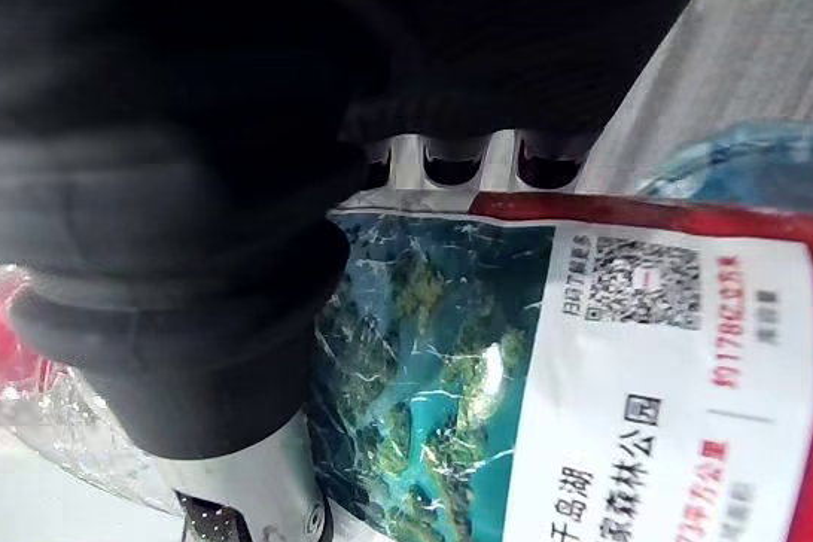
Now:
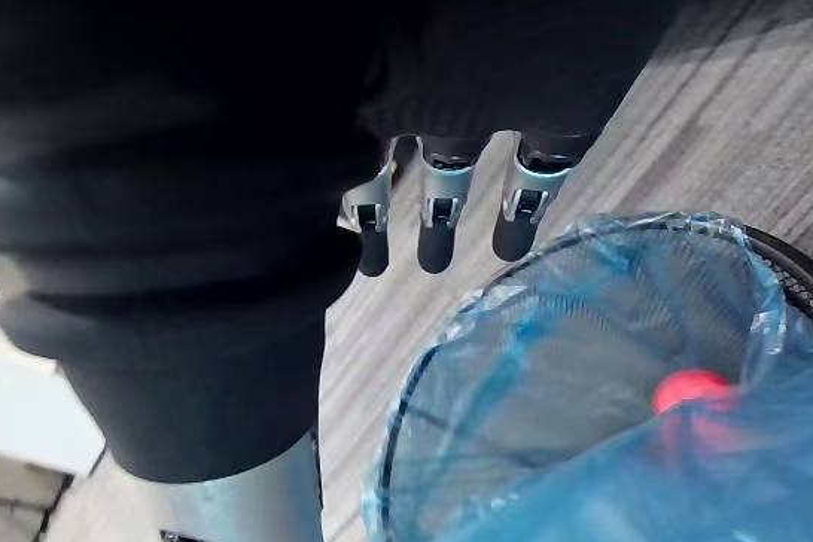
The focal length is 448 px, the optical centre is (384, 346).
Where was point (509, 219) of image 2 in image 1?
moved
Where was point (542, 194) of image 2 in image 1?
moved
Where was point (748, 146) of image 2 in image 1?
[751, 20]
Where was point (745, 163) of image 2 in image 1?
[755, 36]
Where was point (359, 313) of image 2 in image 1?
hidden
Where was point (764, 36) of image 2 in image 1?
out of view
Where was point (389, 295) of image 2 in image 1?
hidden
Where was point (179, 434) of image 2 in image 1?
on the gripper
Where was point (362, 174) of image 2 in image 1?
on the gripper
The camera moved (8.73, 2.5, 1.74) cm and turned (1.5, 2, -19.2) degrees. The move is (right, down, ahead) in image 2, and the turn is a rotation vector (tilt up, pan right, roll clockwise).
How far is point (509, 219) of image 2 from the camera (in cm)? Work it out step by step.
Match in image 1: it moved, so can't triangulate
Depth: about 17.3 cm
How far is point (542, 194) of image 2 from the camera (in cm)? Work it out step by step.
Match in image 1: it moved, so can't triangulate
Depth: about 15.7 cm
